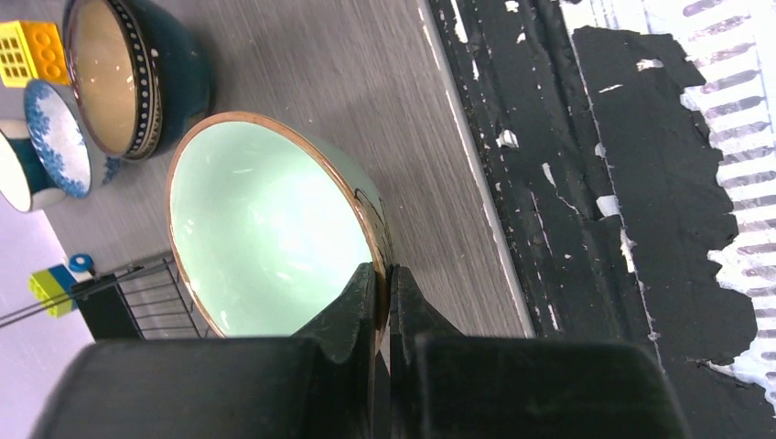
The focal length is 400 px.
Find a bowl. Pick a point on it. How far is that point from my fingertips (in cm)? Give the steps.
Where the fingertips would meet: pixel (381, 269), depth: about 14.9 cm
Bowl: pixel (49, 121), depth: about 41.6 cm
Ahead = object depth - fingertip depth = 41.6 - 14.9 = 26.7 cm
Right of the fingertips: about -35.7 cm
Down from the fingertips: about -12.5 cm
Total distance = sqrt(ahead^2 + right^2 + down^2) = sqrt(26.7^2 + (-35.7)^2 + (-12.5)^2) = 46.3 cm
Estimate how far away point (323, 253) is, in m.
0.194
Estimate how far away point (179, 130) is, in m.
0.291
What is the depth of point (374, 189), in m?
0.152
